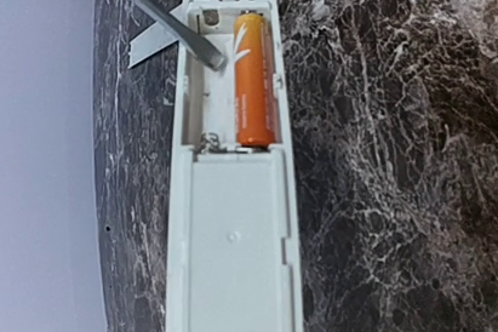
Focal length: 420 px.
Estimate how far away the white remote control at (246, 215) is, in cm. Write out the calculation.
Physical size ~ 2.8 cm
Endpoints: (169, 217), (297, 214)
Size in pixels = sqrt((297 - 169)**2 + (217 - 214)**2) = 128 px
Distance = focal length * physical size / size in pixels = 420 * 2.8 / 128 = 9.2 cm
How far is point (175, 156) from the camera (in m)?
0.098
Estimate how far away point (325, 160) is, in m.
0.170
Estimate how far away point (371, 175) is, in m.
0.148
